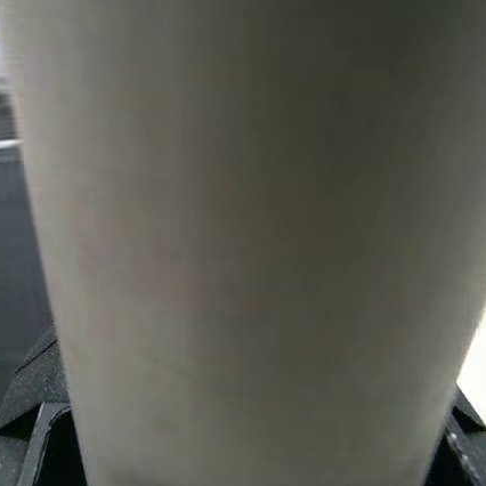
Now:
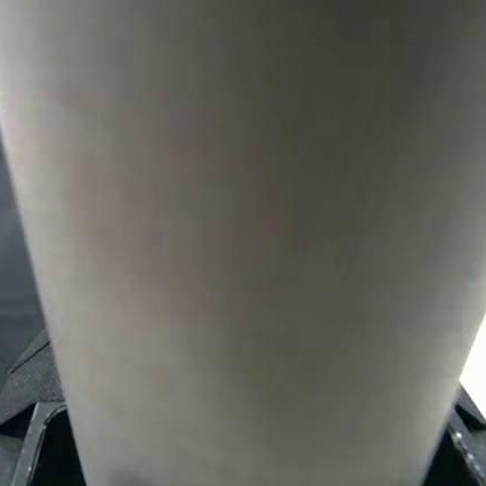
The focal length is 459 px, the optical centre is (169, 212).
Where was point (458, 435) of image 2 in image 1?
on the gripper
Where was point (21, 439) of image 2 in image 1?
on the gripper
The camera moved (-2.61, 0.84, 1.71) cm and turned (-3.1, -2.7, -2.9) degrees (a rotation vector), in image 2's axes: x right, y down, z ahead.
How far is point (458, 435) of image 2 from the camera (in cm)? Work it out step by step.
In image 1: it moves with the camera, so can't triangulate
Depth by eye ≈ 6.2 cm
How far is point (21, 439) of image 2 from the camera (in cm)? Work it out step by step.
In image 1: it moves with the camera, so can't triangulate
Depth by eye ≈ 6.3 cm
